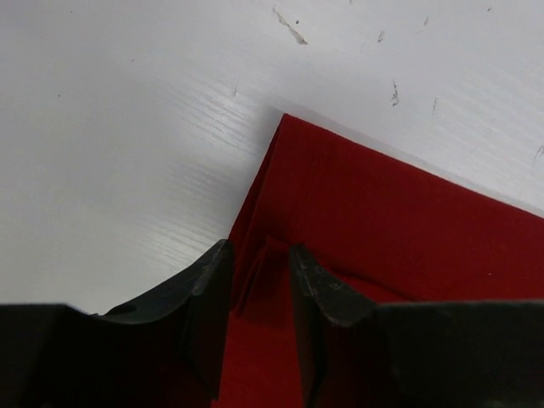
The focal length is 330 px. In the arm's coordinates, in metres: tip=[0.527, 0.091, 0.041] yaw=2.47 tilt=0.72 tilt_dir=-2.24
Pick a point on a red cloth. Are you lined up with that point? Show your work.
Red cloth: at (405, 234)
Spot straight below the gripper: (262, 236)
Gap right in the image ≈ 0.070 m
Gap up in the image ≈ 0.001 m
Image right, in the arm's axes = (cos(yaw), sin(yaw)) = (cos(2.47), sin(2.47)) = (-0.783, 0.622)
Image up, in the arm's axes = (-sin(yaw), cos(yaw)) = (-0.622, -0.783)
Move = gap right × image right + gap up × image up = 0.070 × (-0.783, 0.622) + 0.001 × (-0.622, -0.783) = (-0.055, 0.043) m
Target = tip + move = (0.527, 0.091) + (-0.055, 0.043) = (0.472, 0.134) m
Distance to move = √((-0.055)² + 0.043²) = 0.070 m
Lined up (within 0.02 m)? 0.070 ≥ 0.02, so no
